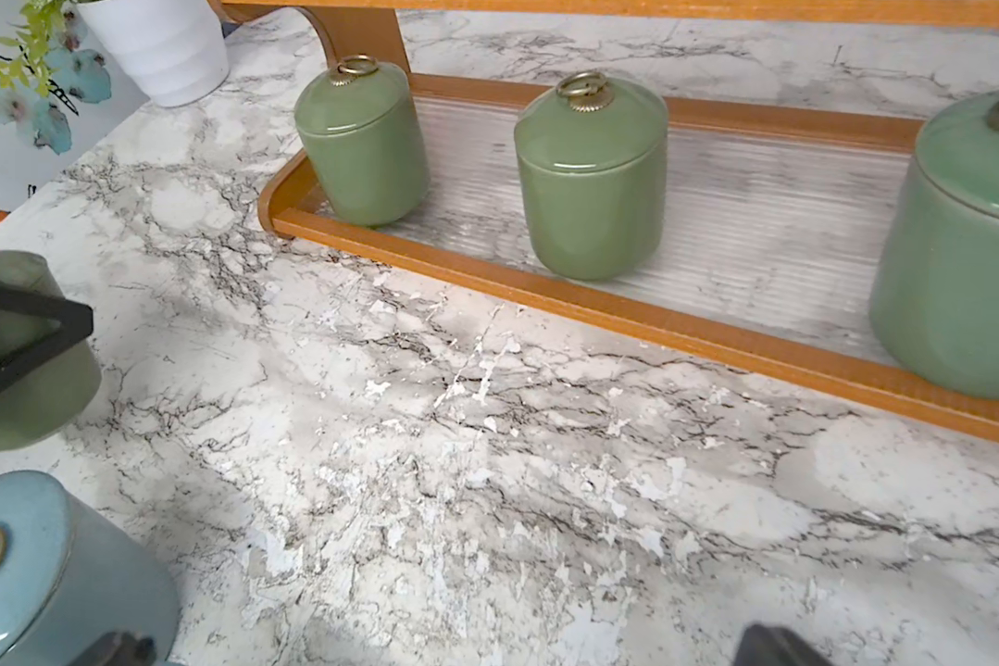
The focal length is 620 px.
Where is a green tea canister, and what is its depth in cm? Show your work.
Pixel: (352, 113)
Opposite edges: (308, 155), (419, 126)
Span in pixels = √((419 - 308)² + (155 - 126)²) = 115 px
Actual span ≈ 7.0 cm
Depth = focal length × actual span / span in pixels = 620 × 7.0 / 115 = 37.7 cm
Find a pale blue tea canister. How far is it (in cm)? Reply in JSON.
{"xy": [18, 576], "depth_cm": 22.7}
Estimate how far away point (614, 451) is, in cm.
29.6
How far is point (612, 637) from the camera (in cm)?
24.7
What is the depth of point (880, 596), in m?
0.233
